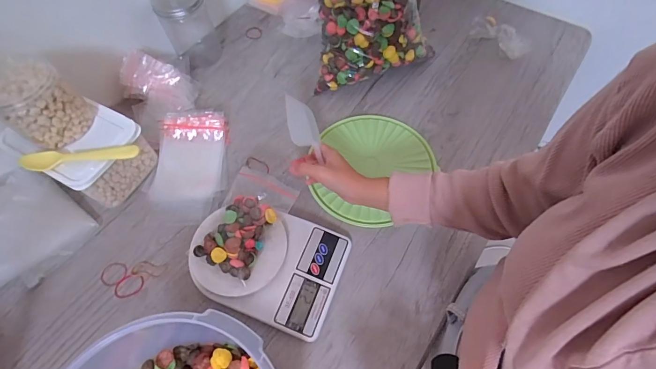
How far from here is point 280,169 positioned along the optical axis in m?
0.582

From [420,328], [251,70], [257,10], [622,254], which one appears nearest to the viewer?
[622,254]

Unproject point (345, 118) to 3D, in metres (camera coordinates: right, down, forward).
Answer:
(0.031, -0.122, 0.637)

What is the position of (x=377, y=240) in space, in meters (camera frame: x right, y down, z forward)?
(0.074, 0.085, 0.522)

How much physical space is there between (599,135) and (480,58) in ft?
1.791

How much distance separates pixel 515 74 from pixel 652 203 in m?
0.609

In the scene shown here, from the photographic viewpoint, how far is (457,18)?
761mm

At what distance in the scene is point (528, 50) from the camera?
683 millimetres

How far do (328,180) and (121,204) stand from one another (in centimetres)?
35.3

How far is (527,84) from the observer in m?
0.679

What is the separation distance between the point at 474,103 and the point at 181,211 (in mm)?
555

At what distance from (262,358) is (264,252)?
0.201m

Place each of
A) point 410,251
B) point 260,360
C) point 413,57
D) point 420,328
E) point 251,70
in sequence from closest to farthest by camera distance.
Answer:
point 260,360
point 420,328
point 410,251
point 413,57
point 251,70

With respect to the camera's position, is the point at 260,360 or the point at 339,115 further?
the point at 339,115

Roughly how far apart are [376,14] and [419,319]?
45.9 cm

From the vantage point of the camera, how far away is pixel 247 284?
0.453 m

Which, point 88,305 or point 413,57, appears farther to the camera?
point 413,57

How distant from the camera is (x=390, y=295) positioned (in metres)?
0.481

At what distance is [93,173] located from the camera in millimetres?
483

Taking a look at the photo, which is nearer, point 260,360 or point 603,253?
point 603,253

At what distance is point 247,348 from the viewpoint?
29.0cm

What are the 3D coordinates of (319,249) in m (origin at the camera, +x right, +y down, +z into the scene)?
(-0.012, 0.093, 0.500)

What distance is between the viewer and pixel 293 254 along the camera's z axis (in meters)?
0.491
